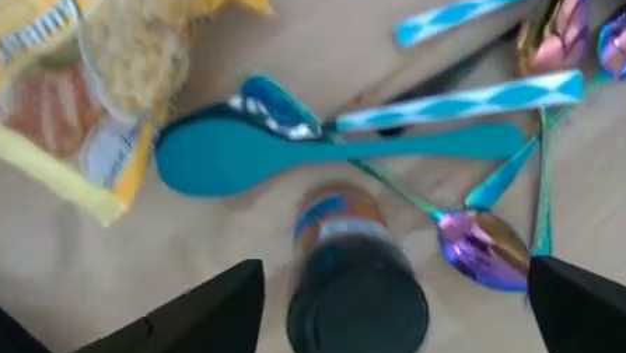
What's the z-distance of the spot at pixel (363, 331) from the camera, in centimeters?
Approximately 13.8 cm.
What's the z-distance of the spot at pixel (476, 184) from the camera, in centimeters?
Approximately 23.5 cm.
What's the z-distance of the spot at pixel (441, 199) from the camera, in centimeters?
Approximately 23.7 cm.
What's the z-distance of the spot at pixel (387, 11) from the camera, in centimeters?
Approximately 21.7 cm.
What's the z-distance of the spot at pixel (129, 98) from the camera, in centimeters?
Approximately 17.7 cm.
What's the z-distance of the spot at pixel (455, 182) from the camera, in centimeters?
Approximately 23.5 cm.
